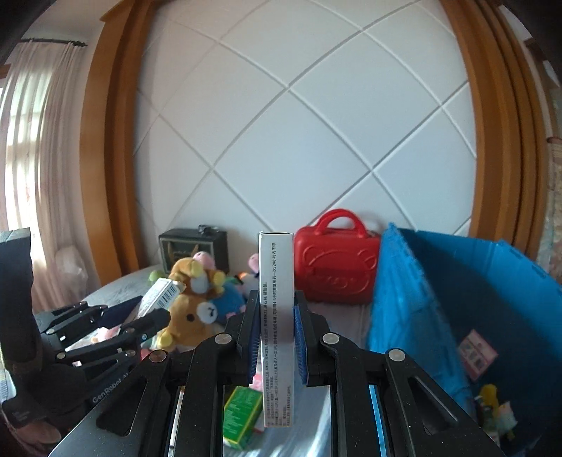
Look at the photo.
Operator: what depth is the blue crate at (404, 299) at
Answer in cm. Format: JSON
Robot: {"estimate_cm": 23.2}
Operator: What's the camera depth reading for the green box at (242, 411) (cm)? Format: JSON
Robot: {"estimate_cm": 28.3}
Operator: What's the camera's distance to the blue-and-white paracetamol box at (276, 281) (cm)? Format: JSON
Robot: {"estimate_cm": 11.2}
Operator: farther from camera: the point at (269, 323) or the point at (109, 119)? Format: JSON
Robot: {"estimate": "point at (109, 119)"}
Operator: Tell me the depth offset from the point at (411, 198) to the point at (138, 112). Answer in cm. Format: JSON
Robot: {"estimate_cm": 11.2}
